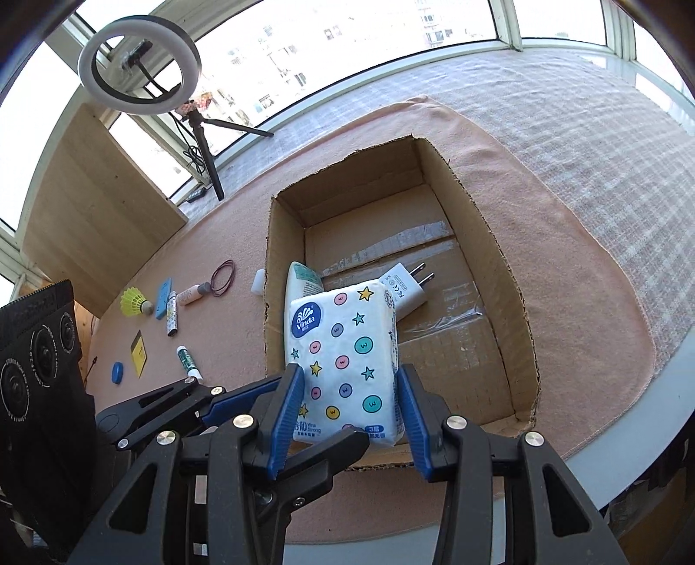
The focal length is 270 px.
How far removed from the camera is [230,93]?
41.8 cm

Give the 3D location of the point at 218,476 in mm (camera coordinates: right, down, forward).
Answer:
(-33, 45, 52)

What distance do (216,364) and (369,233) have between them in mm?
232

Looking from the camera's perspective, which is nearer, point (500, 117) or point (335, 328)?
point (335, 328)

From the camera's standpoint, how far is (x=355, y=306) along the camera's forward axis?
11.9cm

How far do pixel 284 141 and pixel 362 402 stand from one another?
1.706ft

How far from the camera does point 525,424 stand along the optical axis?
107 mm

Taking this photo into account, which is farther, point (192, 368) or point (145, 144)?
point (145, 144)

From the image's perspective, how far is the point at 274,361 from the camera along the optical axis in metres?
0.19

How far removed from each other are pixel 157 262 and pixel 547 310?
677 mm

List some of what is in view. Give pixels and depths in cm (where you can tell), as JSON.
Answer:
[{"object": "patterned lighter", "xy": [173, 318], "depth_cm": 35.1}, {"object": "blue cap", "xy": [116, 373]}, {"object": "checked cloth", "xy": [608, 144]}, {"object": "white charger plug", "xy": [404, 287], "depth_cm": 20.2}, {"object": "tissue pack", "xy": [343, 352], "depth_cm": 11.5}, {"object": "blue case", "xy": [164, 299], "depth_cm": 39.2}]

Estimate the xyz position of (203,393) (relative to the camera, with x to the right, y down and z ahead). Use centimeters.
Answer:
(-7.7, 4.9, 12.1)

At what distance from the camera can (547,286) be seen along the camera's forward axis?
17.8cm

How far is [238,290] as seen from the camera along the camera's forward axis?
0.32 m

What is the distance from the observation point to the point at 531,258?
19.3 centimetres

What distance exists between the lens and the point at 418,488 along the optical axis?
162 mm

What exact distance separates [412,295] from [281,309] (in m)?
0.10
